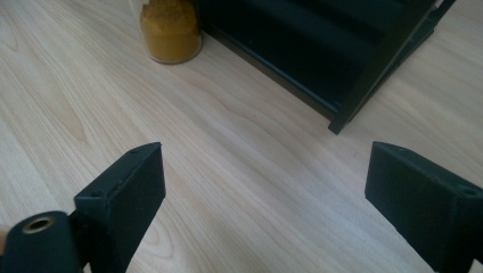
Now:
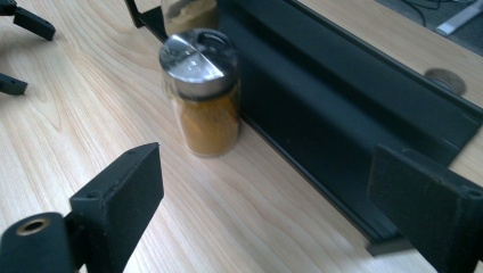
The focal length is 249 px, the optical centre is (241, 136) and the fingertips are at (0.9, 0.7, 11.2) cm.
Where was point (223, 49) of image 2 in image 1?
out of view
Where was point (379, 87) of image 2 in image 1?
out of view
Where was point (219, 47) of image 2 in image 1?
out of view
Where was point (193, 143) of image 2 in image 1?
[155, 52]
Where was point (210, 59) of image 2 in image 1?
out of view
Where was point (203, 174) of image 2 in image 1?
[167, 78]
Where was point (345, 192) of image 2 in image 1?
[310, 82]
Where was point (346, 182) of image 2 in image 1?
[309, 73]
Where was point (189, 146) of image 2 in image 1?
[152, 55]
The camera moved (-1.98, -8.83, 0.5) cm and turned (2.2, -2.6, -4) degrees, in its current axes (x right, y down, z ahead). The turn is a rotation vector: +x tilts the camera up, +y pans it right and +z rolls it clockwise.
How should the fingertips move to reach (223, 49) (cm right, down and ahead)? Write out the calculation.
Match in image 1: out of view, so can't triangulate
Depth by eye ≈ 17.7 cm
Right of the camera = (x - centre x) × depth / focal length = (223 - 241) × 17.7 / 249 = -1.3 cm
Down from the camera = (y - centre y) × depth / focal length = (49 - 136) × 17.7 / 249 = -6.2 cm
From the fingertips = (right, down, depth) - fingertips = (-1.3, -6.2, 17.7) - (0.9, 0.7, 11.2) = (-2.2, -6.9, 6.5) cm
Between the fingers? no
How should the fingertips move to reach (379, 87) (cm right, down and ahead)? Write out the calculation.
Match in image 1: out of view, so can't triangulate
Depth by eye ≈ 29.4 cm
Right of the camera ≈ 16.6 cm
Down from the camera ≈ -5.9 cm
From the fingertips = (right, down, depth) - fingertips = (16.6, -5.9, 29.4) - (0.9, 0.7, 11.2) = (15.7, -6.6, 18.2) cm
Between the fingers? no
